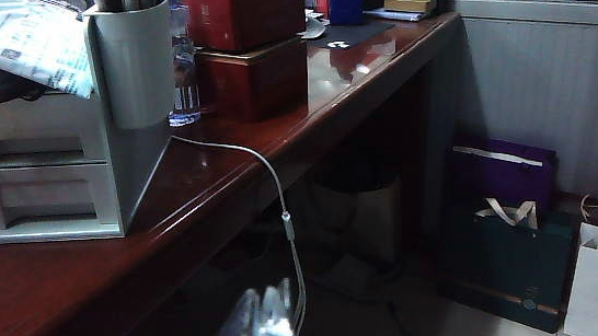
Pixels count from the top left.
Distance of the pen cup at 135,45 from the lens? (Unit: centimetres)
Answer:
I'd estimate 38.1 cm.
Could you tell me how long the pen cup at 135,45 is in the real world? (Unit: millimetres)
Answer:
Probably 92 mm.
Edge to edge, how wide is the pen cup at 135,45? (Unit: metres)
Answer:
0.055 m wide.
